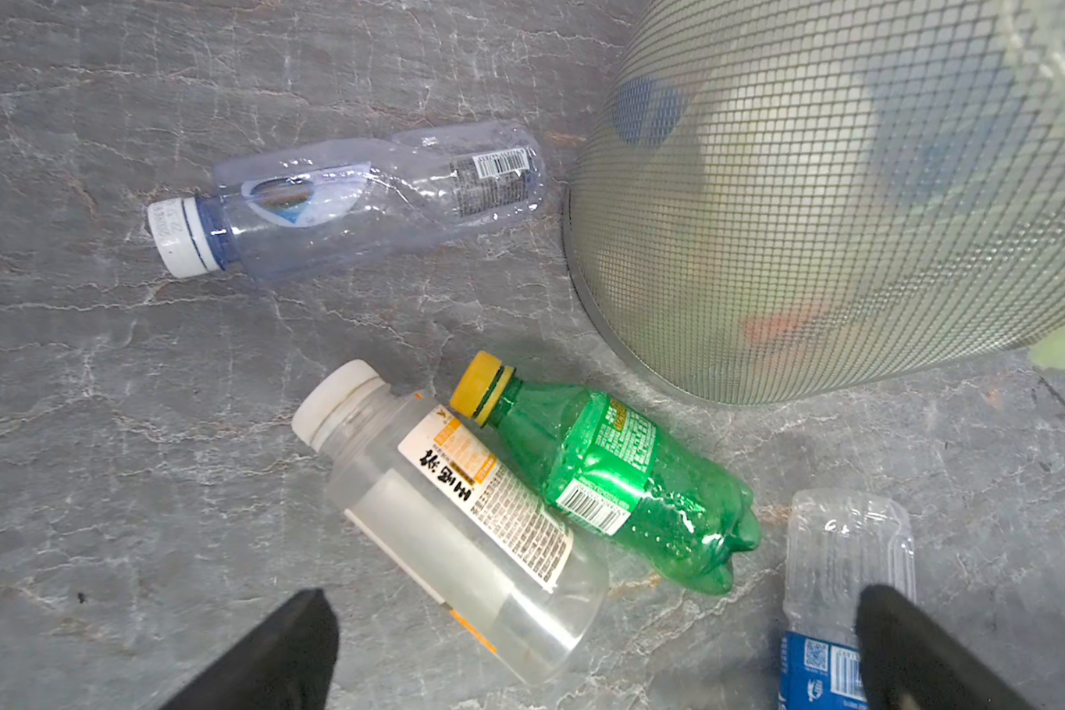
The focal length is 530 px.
If x-coordinates increased from the right edge toward the left edge, would the back green bottle at (608, 468) have a lower x-coordinate than the white-labelled bottle at (436, 500)?
Answer: yes
To line the back green bottle at (608, 468) up horizontally with the white-labelled bottle at (436, 500) in the image, which way should it slide, right or left?
Answer: left
